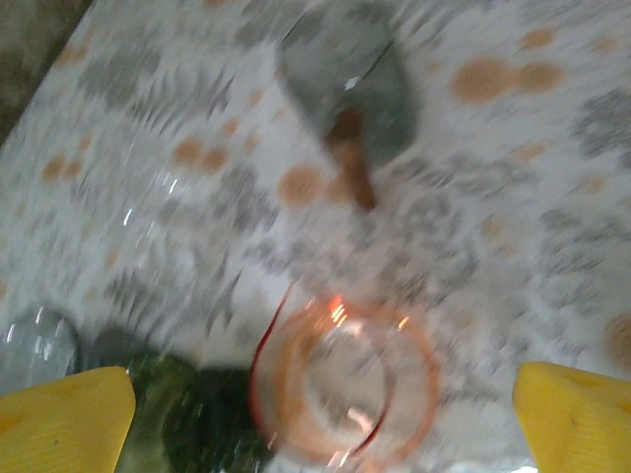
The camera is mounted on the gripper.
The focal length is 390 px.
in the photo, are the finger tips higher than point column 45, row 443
yes
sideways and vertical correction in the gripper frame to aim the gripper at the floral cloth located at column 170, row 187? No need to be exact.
15 cm left, 5 cm down
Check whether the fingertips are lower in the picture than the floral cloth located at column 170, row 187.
yes
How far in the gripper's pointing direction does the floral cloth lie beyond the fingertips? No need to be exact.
31 cm
